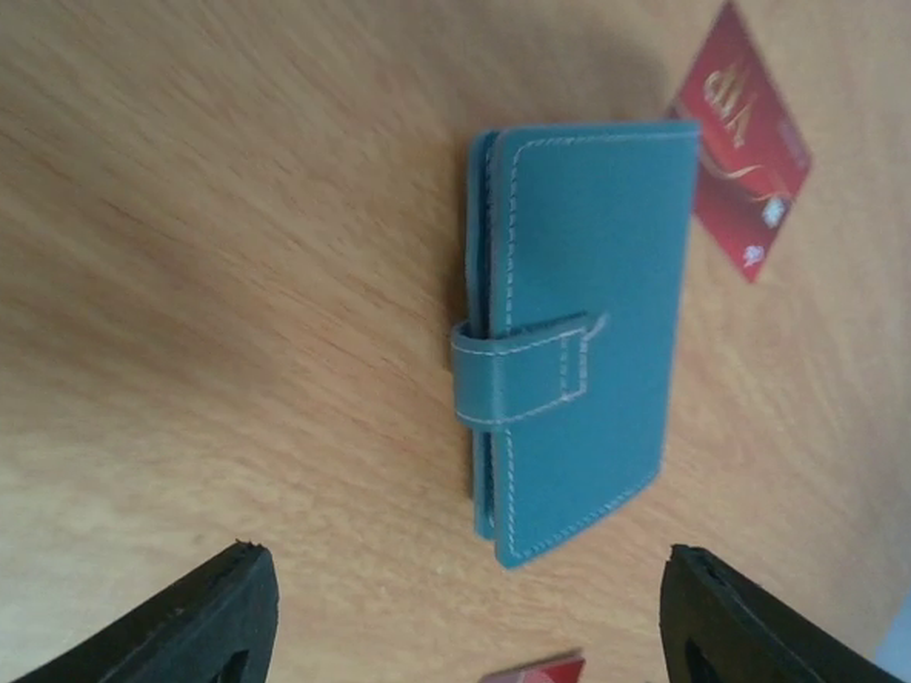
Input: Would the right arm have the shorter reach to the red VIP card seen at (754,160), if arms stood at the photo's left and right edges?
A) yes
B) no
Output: A
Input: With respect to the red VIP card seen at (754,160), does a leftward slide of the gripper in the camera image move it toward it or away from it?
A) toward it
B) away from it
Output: B
